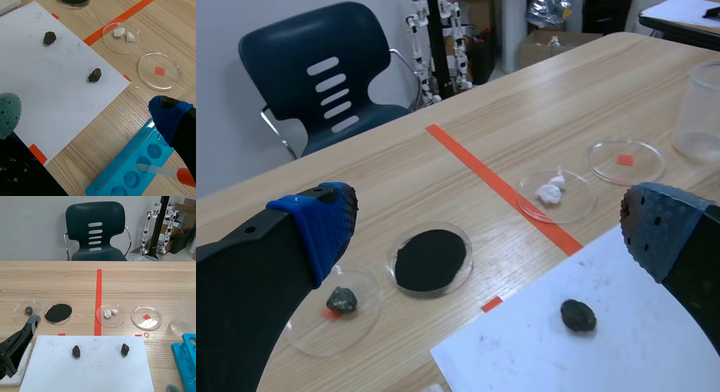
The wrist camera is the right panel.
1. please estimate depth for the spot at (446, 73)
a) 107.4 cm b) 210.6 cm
b) 210.6 cm
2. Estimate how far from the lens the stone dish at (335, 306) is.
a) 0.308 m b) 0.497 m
a) 0.308 m
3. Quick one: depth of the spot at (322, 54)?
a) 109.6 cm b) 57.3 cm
a) 109.6 cm
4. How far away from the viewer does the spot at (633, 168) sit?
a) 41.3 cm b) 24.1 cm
a) 41.3 cm
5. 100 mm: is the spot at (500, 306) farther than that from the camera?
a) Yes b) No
a) Yes
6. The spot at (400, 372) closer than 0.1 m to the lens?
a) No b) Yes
a) No
